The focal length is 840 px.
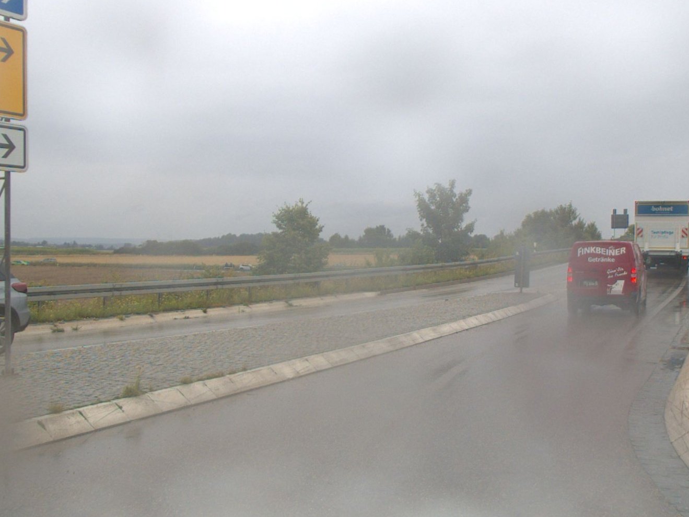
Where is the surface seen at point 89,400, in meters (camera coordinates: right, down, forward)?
(-2.52, 1.33, 8.36)

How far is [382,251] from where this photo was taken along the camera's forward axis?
1564 inches

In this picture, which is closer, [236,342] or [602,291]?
[236,342]

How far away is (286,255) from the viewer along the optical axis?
3932cm

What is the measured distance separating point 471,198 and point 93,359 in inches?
1621

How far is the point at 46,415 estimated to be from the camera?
7.47 metres

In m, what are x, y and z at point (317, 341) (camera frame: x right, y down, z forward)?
(-0.44, 1.30, 13.79)

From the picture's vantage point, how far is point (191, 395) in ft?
30.1

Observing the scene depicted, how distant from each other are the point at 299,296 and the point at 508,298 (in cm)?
713

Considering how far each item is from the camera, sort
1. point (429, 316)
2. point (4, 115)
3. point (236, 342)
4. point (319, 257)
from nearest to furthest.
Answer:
point (4, 115), point (236, 342), point (429, 316), point (319, 257)

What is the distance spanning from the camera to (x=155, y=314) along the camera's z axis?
21.4 meters

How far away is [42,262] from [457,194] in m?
42.1

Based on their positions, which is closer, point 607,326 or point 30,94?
point 30,94

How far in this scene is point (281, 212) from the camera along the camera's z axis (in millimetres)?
37874

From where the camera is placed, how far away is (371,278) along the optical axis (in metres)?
33.0

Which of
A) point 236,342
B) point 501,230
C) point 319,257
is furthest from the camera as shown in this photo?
point 501,230

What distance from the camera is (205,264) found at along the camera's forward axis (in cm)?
3135

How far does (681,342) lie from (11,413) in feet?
42.2

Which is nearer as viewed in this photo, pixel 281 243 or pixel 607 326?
pixel 607 326

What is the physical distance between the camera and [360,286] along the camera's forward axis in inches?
1251

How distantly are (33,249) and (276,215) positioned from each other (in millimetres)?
28590

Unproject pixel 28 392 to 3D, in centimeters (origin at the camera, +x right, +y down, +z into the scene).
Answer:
(-318, 129, 857)

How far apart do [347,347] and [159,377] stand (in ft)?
13.9
